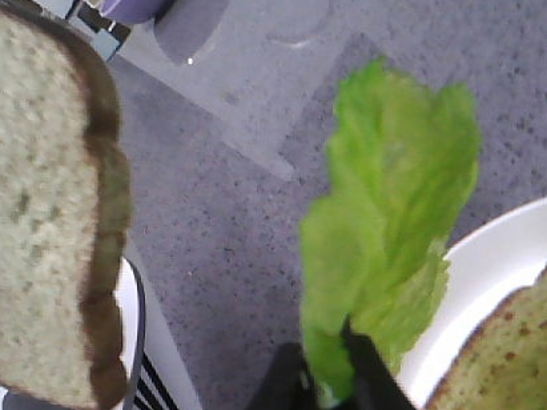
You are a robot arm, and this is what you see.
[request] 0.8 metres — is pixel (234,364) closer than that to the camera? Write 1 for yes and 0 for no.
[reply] 1
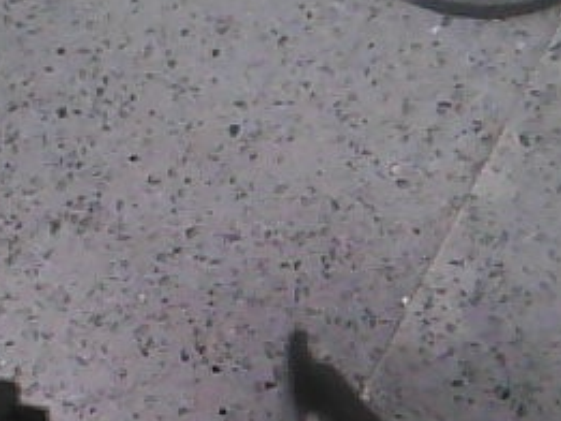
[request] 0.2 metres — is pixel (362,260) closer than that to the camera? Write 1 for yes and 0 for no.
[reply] 0
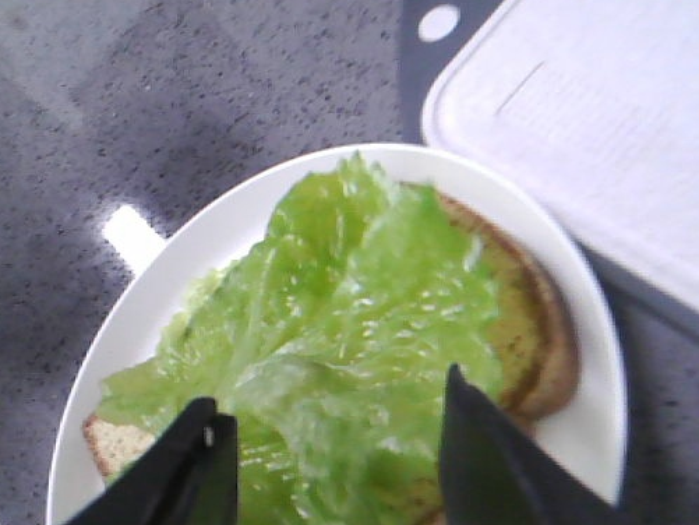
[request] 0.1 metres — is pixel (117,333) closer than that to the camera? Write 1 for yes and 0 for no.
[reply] 0
